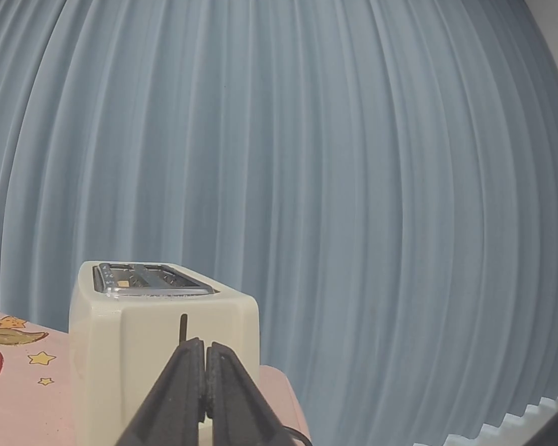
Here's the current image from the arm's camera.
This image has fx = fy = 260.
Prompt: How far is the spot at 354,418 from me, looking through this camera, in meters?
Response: 0.93

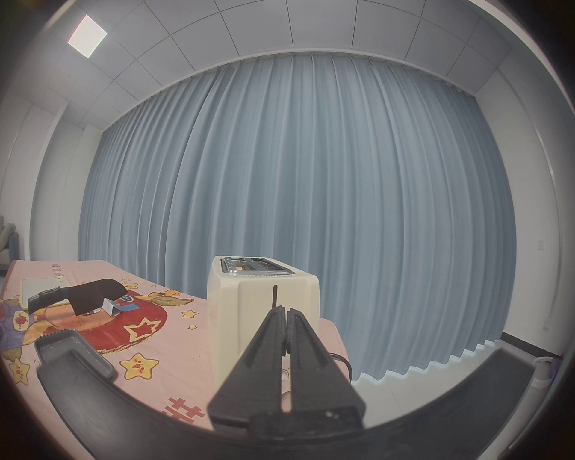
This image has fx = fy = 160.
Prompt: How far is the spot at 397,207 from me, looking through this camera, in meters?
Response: 0.69

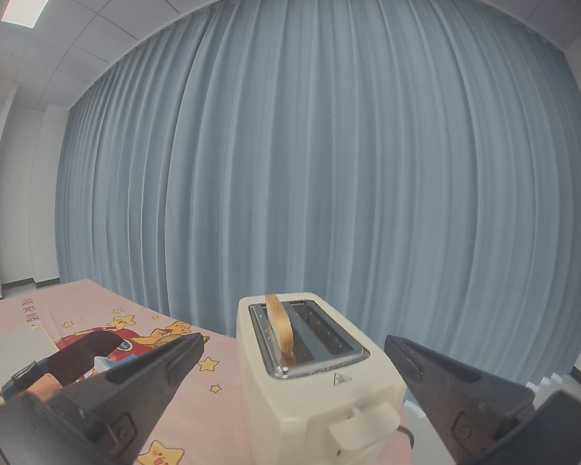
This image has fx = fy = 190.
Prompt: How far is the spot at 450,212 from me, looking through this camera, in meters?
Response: 0.69

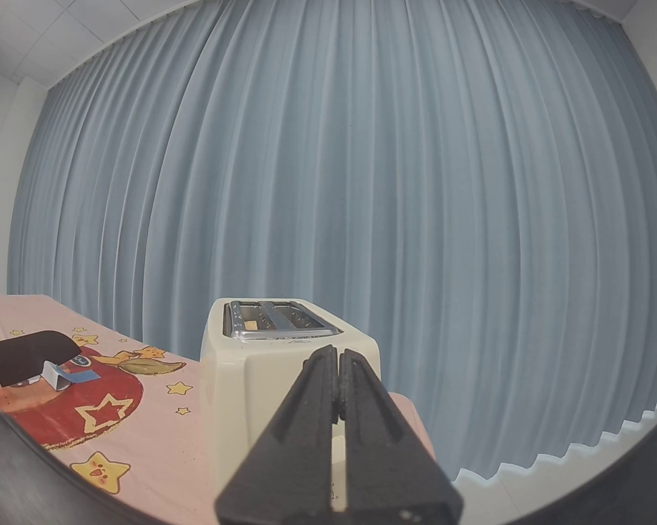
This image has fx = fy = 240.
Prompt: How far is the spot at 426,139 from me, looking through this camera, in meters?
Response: 0.80

